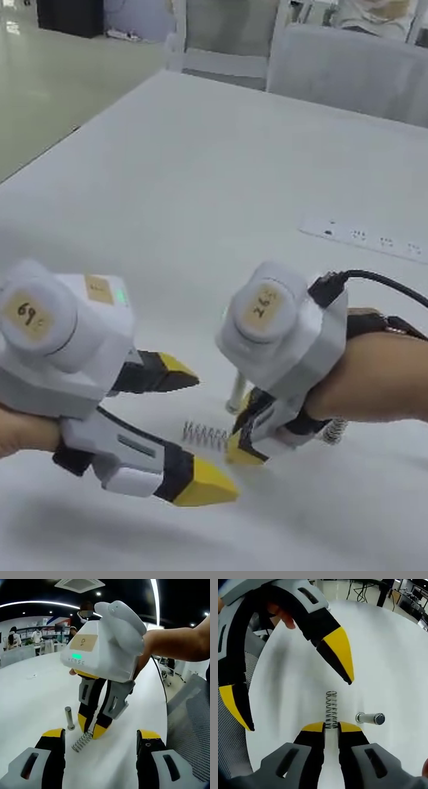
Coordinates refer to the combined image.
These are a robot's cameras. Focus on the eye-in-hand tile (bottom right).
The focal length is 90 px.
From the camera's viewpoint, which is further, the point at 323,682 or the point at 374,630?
the point at 374,630

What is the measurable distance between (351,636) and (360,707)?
0.145 m

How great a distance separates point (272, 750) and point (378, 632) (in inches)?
13.39

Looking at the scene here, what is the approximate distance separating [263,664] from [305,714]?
0.136 meters

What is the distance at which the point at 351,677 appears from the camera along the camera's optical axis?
0.253 ft

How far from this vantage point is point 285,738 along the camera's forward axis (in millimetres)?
115

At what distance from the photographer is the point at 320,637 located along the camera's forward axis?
0.062m

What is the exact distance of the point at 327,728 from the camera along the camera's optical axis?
120 mm

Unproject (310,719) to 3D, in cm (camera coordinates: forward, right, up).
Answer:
(12.4, -1.8, -5.0)

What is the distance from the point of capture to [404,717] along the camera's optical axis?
0.360ft

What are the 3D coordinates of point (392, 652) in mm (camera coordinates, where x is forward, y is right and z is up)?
(158, 157, 72)

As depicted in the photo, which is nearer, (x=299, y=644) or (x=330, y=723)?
(x=330, y=723)

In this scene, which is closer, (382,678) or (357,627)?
(382,678)

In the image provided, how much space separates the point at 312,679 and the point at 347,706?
0.067m

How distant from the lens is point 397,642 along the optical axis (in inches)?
6.68

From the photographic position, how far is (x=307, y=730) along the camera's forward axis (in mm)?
85

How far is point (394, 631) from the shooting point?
18.7 cm
